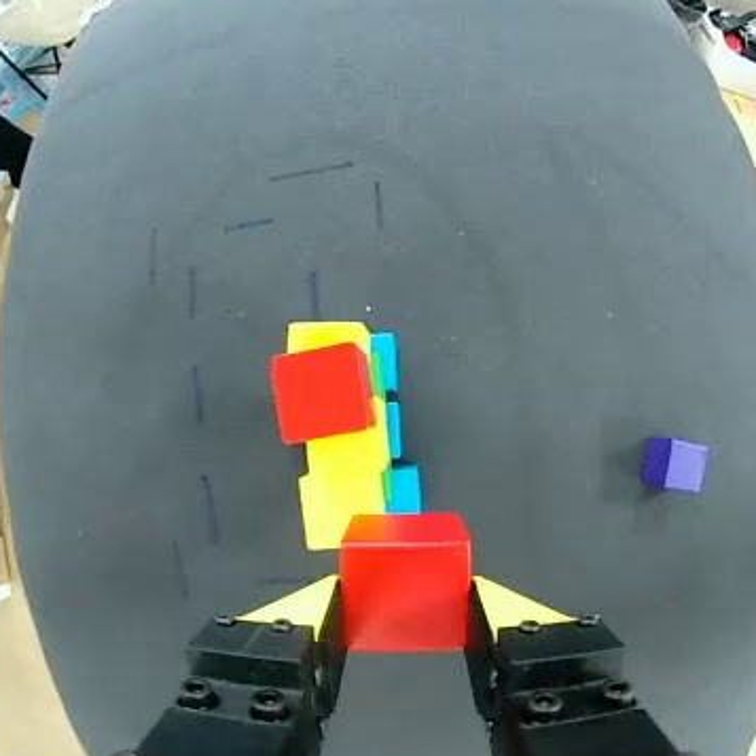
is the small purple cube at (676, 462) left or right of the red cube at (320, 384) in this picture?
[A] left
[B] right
B
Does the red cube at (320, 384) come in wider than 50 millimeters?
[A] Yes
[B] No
B
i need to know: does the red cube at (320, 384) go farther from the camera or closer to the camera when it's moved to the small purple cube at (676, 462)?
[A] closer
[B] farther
B
